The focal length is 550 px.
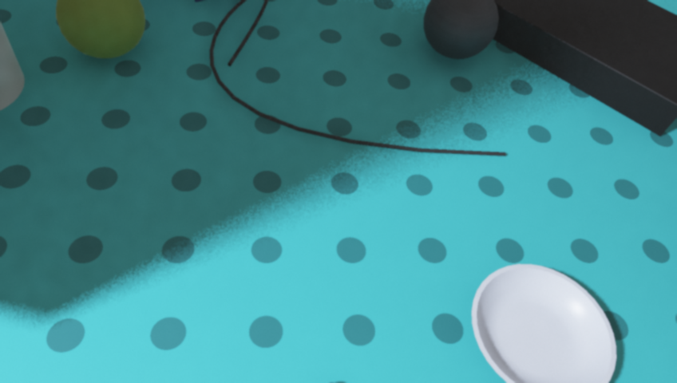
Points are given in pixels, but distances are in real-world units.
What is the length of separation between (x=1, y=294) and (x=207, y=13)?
305mm

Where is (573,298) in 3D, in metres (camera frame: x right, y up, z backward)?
(0.156, -0.071, -0.366)

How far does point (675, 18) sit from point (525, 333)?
389 mm

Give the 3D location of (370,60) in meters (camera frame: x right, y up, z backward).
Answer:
(0.030, 0.120, -0.505)

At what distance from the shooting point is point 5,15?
0.48m

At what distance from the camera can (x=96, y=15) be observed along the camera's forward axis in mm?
417

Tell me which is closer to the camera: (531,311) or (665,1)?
(531,311)

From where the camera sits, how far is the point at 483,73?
1.686 ft

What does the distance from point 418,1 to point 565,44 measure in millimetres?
156

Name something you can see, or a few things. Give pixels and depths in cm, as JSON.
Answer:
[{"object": "bowl", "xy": [542, 328], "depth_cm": 35.9}]

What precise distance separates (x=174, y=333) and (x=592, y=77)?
1.366ft

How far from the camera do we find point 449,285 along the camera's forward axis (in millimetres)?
375

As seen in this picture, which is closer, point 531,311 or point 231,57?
point 531,311

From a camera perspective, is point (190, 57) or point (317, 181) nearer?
point (317, 181)

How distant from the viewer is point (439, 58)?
0.52m

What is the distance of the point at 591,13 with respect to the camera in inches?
20.98

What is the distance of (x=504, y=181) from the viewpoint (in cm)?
43.7

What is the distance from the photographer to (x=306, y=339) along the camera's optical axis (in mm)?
339
